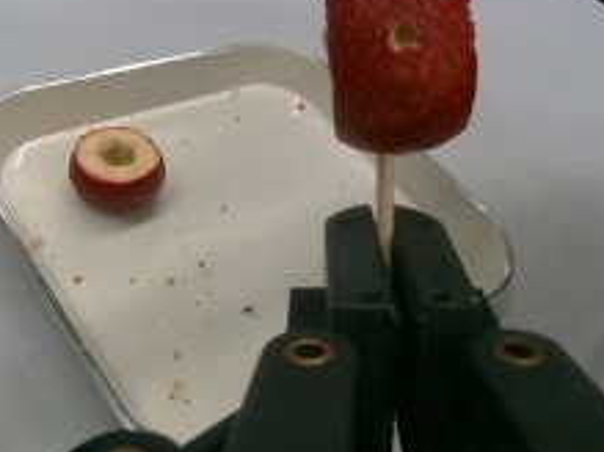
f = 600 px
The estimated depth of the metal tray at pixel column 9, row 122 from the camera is 20.5 centimetres.
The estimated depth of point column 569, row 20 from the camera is 42.7 centimetres.
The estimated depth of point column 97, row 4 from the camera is 28.7 centimetres.
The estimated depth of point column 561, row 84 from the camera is 35.6 centimetres.
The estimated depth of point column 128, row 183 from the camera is 18.9 centimetres.
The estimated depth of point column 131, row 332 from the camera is 17.5 centimetres.
